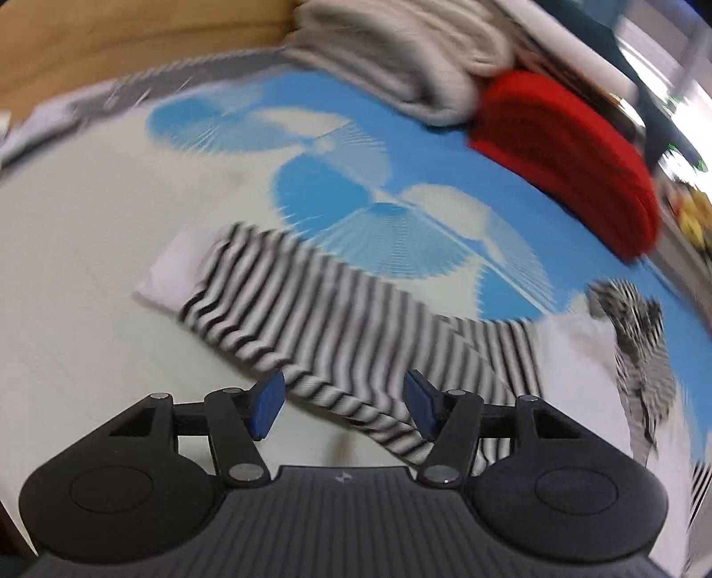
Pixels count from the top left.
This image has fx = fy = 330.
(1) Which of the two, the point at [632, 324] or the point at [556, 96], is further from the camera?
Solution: The more distant is the point at [556, 96].
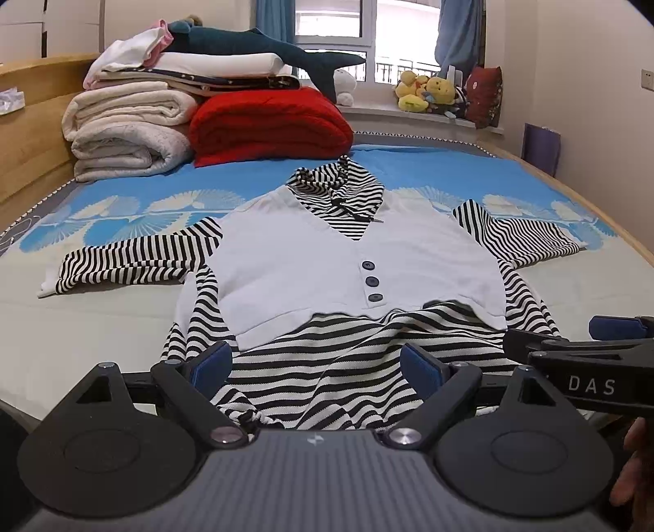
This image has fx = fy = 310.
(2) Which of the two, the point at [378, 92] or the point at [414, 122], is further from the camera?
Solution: The more distant is the point at [378, 92].
